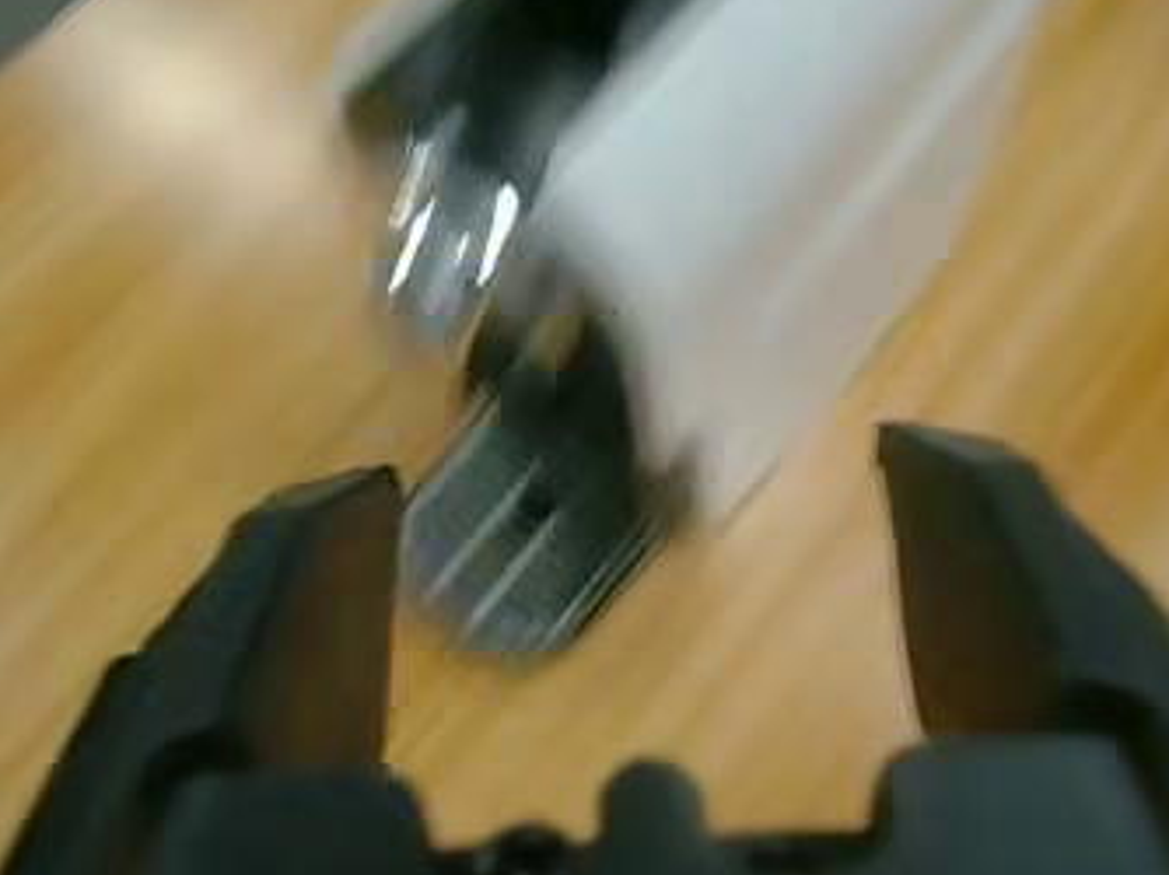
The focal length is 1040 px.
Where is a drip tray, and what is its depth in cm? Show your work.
Location: (530, 519)
Edge pixels: (442, 459), (602, 600)
Size in the image = √((602 - 442)² + (600 - 459)²) = 213 px
Physical size ≈ 8.3 cm
Depth = focal length · physical size / size in the image = 1040 · 8.3 / 213 = 40.5 cm
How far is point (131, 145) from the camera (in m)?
0.483
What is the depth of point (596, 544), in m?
0.378
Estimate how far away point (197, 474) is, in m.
0.427
